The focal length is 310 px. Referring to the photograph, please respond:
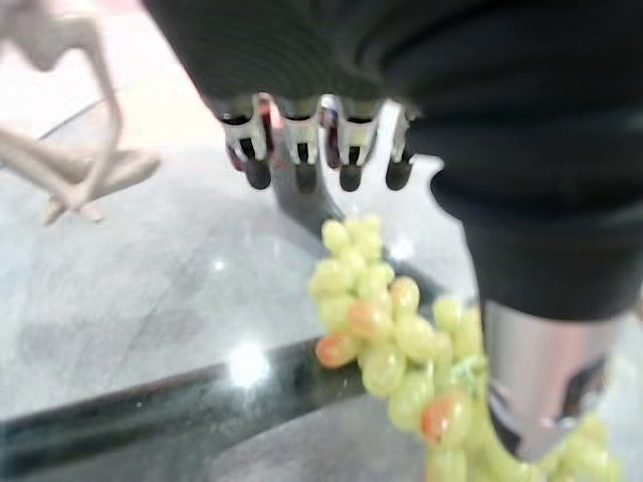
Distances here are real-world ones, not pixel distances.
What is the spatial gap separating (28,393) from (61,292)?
19.9cm

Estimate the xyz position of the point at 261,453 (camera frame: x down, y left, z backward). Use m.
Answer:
(0.121, 0.041, -0.199)

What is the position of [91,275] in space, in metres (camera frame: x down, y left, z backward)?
(0.032, 0.502, -0.677)

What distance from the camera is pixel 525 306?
55 millimetres

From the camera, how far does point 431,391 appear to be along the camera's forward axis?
0.18 meters

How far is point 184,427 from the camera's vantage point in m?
0.20

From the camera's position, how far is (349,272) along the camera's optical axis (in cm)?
24.6

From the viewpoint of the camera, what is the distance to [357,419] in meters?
0.21

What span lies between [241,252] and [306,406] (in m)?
0.57

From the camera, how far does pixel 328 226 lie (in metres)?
0.29

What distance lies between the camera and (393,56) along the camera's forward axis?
0.171 ft

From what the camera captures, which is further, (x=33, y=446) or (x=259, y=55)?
(x=33, y=446)

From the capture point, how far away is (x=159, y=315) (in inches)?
24.82

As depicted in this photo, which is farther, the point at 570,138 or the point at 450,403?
the point at 450,403

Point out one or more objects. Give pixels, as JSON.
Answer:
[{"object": "grapes", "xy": [386, 332]}]

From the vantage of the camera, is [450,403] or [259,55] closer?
[259,55]

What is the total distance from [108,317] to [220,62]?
27.59 inches

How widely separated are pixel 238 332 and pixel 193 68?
1.954 feet
